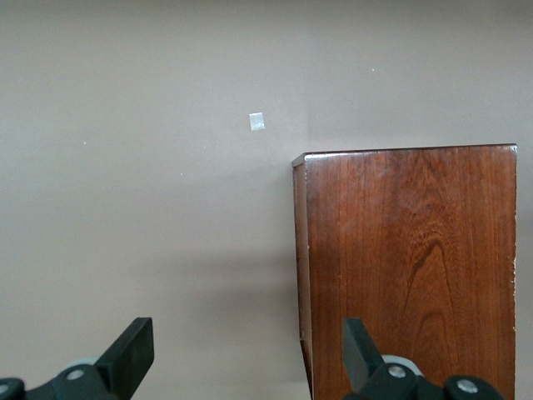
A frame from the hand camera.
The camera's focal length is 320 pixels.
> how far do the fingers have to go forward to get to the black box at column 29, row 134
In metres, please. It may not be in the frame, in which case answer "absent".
absent
> From fingertips to the box at column 408, row 267, what's the distance? In metres, please. It may not be in the frame, in which case answer "absent".
0.292
